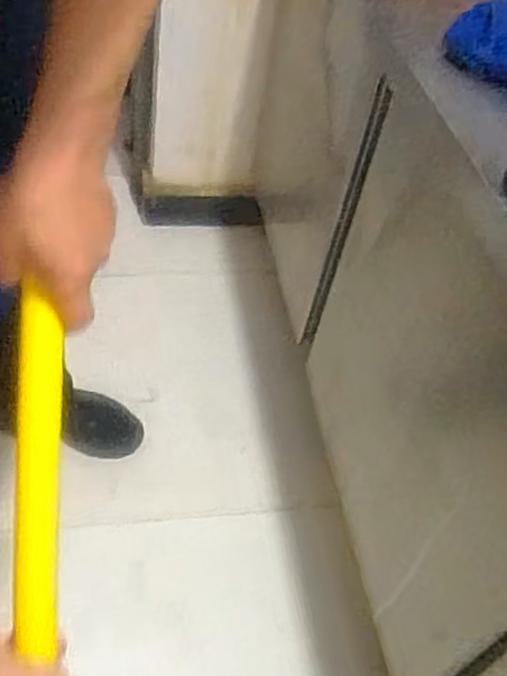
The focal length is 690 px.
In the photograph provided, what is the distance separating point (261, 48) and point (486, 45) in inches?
30.39

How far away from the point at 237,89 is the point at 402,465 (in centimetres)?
95.9

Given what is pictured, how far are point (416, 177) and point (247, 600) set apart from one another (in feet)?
2.472

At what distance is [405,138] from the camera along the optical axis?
0.802 meters

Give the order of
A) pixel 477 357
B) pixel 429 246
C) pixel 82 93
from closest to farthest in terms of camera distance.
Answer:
pixel 82 93
pixel 477 357
pixel 429 246

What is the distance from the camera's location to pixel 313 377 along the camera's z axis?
1.155 metres

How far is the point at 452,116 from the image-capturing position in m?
0.676

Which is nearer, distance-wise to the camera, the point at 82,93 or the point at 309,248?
the point at 82,93

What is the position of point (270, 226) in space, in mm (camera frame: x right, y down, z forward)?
(35, -241, 1454)

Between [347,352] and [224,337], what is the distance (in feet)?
1.549

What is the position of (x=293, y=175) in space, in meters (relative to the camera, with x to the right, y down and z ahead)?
(0.081, -0.340, 1.417)

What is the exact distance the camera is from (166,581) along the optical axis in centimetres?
118.6

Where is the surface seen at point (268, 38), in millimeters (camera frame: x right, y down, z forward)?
(31, -627, 1396)

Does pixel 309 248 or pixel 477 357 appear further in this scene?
pixel 309 248

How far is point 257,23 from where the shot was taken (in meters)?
1.394

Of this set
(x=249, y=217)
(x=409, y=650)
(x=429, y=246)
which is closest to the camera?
(x=429, y=246)

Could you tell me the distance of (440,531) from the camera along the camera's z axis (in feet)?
2.533

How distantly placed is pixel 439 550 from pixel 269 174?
910 millimetres

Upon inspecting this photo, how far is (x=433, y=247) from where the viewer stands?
0.731m

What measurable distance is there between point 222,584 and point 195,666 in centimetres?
13.1

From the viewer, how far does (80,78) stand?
41.7 centimetres

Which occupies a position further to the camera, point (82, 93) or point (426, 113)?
point (426, 113)

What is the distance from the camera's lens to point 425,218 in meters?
0.749
